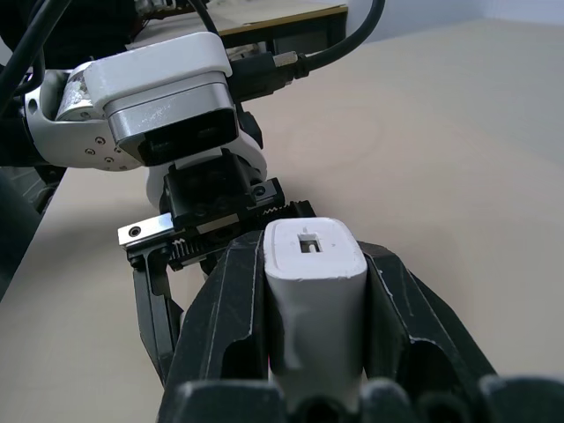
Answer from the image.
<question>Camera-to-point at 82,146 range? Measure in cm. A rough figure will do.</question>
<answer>22</answer>
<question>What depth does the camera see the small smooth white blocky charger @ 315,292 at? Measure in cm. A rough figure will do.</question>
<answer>7</answer>
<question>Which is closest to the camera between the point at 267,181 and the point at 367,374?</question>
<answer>point at 367,374</answer>
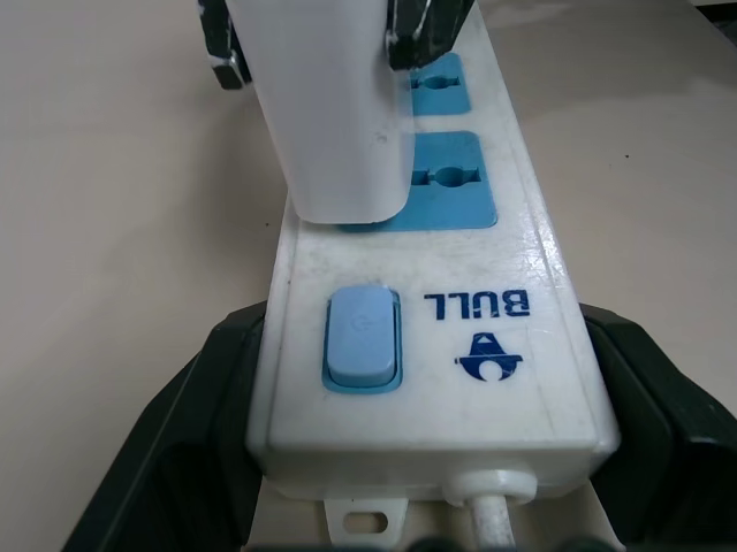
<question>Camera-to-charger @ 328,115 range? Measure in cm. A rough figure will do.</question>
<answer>7</answer>
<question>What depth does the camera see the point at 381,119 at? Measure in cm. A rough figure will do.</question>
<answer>7</answer>
